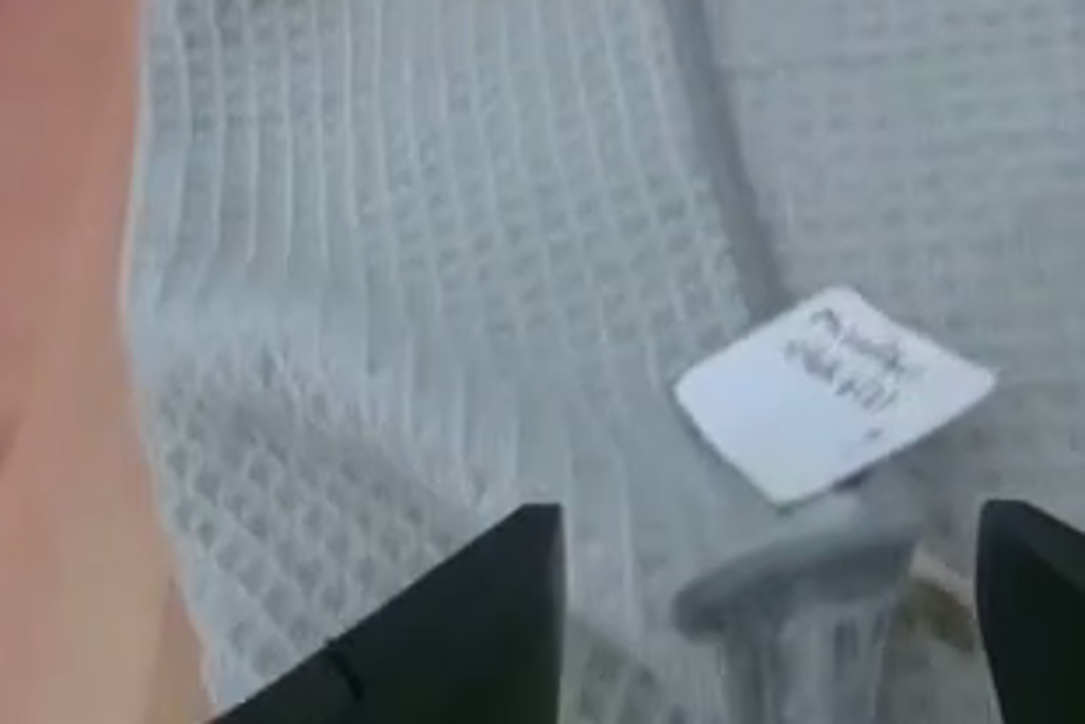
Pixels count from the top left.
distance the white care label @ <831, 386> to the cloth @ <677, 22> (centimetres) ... 9
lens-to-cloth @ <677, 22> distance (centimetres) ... 23
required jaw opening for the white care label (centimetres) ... 4
